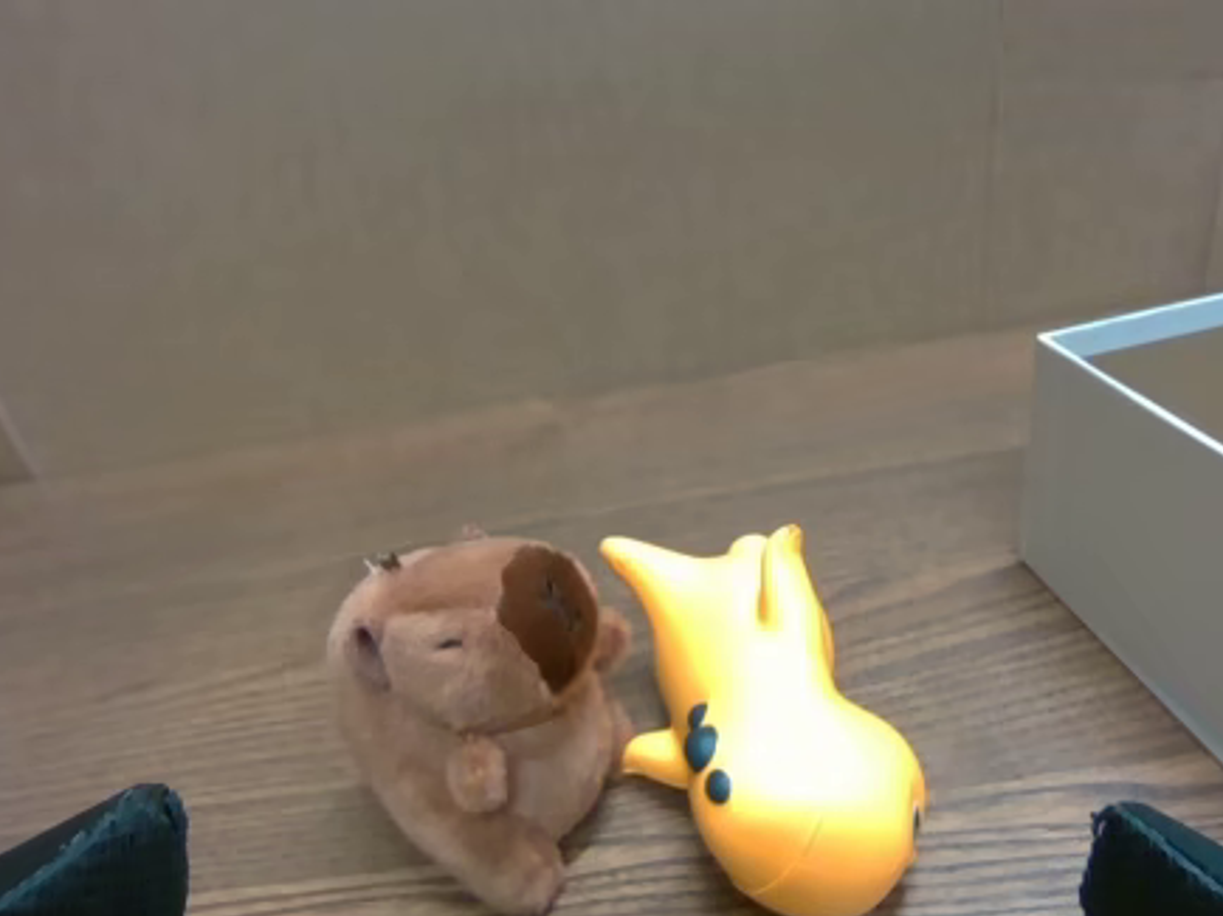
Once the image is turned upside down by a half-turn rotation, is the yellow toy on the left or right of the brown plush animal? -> left
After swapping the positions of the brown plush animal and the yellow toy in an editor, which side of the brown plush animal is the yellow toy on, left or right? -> left
